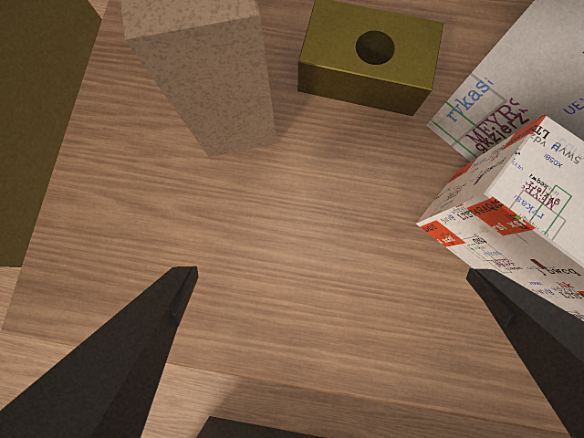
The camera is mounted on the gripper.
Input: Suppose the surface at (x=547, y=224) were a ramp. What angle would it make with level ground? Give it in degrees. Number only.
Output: 0
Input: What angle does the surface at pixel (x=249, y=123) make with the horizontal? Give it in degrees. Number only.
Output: 90
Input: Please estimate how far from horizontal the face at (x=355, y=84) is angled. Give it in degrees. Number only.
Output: 90
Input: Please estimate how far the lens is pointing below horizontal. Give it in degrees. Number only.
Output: 79
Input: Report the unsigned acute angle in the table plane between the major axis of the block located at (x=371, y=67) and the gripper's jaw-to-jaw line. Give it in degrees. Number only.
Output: 13
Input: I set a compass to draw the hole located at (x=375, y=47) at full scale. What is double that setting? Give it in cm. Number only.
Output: 2.1
